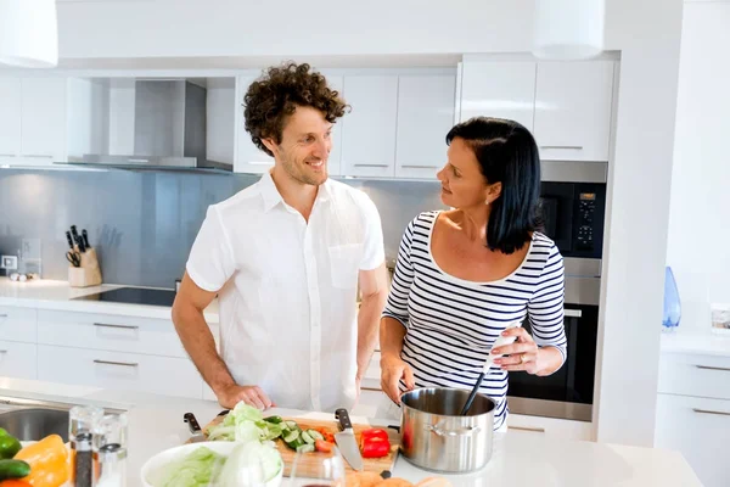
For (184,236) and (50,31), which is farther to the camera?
(184,236)

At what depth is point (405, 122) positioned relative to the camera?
3.15 m

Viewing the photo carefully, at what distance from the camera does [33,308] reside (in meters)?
3.36

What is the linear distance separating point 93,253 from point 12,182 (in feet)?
2.46

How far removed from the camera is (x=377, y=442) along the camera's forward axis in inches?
50.8

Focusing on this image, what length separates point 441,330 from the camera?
1.63 m

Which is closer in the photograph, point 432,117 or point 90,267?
point 432,117

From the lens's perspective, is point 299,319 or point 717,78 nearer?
point 299,319

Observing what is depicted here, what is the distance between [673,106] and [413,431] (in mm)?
2005

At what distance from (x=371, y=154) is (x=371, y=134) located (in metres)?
0.09

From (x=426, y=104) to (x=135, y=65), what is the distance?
155cm

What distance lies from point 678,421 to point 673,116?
1.28 metres

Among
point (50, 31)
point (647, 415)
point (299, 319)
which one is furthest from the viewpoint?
point (647, 415)

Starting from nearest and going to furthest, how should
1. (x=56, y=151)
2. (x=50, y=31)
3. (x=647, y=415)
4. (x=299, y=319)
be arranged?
1. (x=50, y=31)
2. (x=299, y=319)
3. (x=647, y=415)
4. (x=56, y=151)

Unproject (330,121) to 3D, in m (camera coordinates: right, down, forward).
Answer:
(-0.10, -0.34, 1.84)

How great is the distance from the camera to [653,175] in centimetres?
266

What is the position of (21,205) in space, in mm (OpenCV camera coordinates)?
(-2128, -237, 4059)

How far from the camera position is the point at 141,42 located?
10.5 ft

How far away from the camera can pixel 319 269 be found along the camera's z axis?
1.83 m

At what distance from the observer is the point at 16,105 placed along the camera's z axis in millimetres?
3609

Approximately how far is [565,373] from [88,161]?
265 centimetres

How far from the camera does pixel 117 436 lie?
3.02 feet

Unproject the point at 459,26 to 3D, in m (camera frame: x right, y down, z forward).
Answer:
(0.41, -0.93, 2.82)
